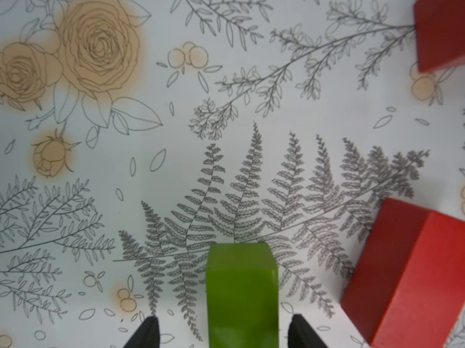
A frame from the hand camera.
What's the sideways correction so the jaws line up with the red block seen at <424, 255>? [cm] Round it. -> Right 8 cm.
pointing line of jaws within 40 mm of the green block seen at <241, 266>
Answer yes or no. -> Yes.
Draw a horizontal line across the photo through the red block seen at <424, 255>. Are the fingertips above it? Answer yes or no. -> No.
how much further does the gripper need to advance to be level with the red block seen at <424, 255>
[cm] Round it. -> ~1 cm.
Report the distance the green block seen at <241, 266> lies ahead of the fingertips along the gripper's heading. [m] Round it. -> ~0.01 m.
